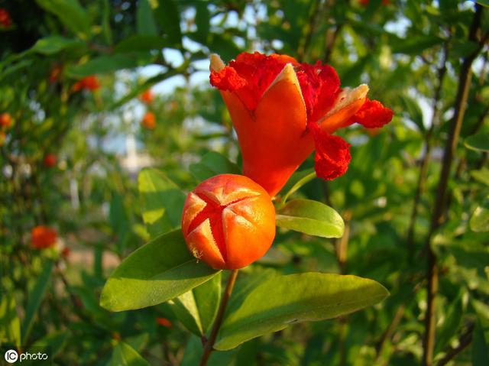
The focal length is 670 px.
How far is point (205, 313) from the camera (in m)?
0.160
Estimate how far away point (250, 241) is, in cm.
12.8
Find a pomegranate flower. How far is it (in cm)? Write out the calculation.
Pixel: (291, 114)
Endpoints: (210, 81), (378, 127)
Apparent span = √((378 − 210)² + (127 − 81)²) = 174 px
Actual span ≈ 3.6 cm
Distance from the camera = focal length × actual span / apparent span = 670 × 3.6 / 174 = 13.9 cm
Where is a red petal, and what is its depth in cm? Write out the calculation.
Pixel: (329, 153)
Endpoints: (314, 123), (338, 176)
Apparent span = √((338 − 314)² + (176 − 123)²) = 58 px
Actual span ≈ 1.2 cm
Distance from the camera = focal length × actual span / apparent span = 670 × 1.2 / 58 = 13.9 cm
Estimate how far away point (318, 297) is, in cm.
13.5
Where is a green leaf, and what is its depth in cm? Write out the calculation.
Pixel: (296, 303)
Endpoints: (222, 325), (381, 285)
Apparent span = √((381 − 222)² + (325 − 285)²) = 164 px
Actual span ≈ 3.3 cm
Distance from the camera = focal length × actual span / apparent span = 670 × 3.3 / 164 = 13.5 cm
